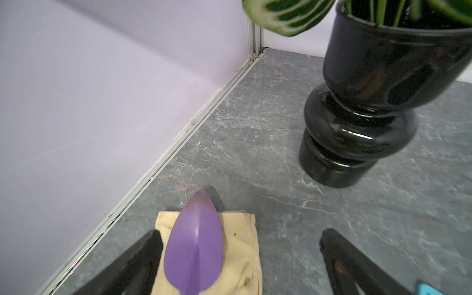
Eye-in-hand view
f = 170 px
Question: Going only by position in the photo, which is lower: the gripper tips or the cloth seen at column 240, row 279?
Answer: the cloth seen at column 240, row 279

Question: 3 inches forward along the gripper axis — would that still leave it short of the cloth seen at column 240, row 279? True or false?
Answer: false

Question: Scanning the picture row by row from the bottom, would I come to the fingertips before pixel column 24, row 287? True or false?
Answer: false

